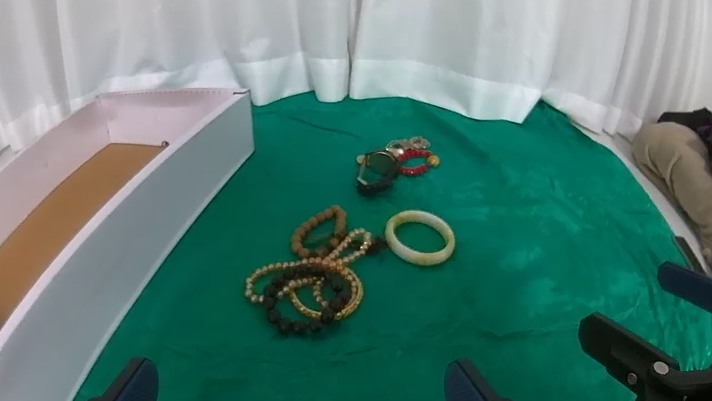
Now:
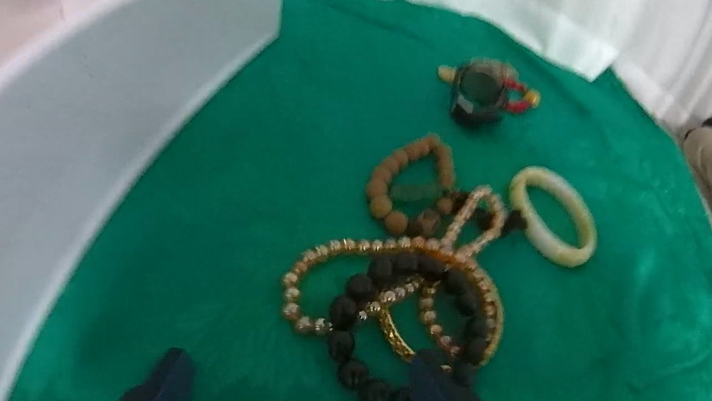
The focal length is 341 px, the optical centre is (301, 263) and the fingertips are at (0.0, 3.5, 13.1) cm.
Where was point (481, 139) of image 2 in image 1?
[374, 200]
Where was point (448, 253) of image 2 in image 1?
[326, 263]
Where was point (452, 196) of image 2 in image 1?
[338, 237]
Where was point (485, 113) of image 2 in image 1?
[377, 183]
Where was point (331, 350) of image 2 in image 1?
[265, 307]
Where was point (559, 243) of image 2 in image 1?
[417, 252]
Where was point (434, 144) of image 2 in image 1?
[336, 210]
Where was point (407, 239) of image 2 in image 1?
[305, 259]
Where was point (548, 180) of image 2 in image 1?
[420, 216]
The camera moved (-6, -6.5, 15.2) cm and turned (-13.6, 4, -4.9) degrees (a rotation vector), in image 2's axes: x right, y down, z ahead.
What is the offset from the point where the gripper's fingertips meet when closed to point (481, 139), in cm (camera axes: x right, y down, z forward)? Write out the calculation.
Same point in image 1: (374, 200)
Lens distortion: too large to triangulate
Estimated depth ~ 20.7 cm
Right of the camera ~ 12.9 cm
Down from the camera ~ -8.8 cm
Offset = (right, down, depth) - fingertips = (12.9, -8.8, 20.7) - (0.0, 3.5, 13.1) = (12.9, -12.3, 7.6) cm
Would the fingertips close on that exact spot? no
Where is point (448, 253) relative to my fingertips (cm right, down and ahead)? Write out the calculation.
Same point in image 1: (326, 263)
Lens distortion: small
Without the rotation = (326, 263) rotated by (13.6, -4, 4.9) degrees = (306, 182)
Shift in x = 306 - 448 = -142 px
Pixels from centre = 306 - 301 = 5 px
Depth = (focal length * move right - pixels from centre * move ahead) / shift = (341 * (-6) - 5 * 15.2) / (-142) = (-2046 - 76) / (-142) = -2122 / (-142) = 14.9 cm
Right of the camera ~ 7.0 cm
Down from the camera ~ -0.4 cm
Offset = (right, down, depth) - fingertips = (7.0, -0.4, 14.9) - (0.0, 3.5, 13.1) = (7.0, -3.9, 1.8) cm
Would the fingertips close on that exact spot? no
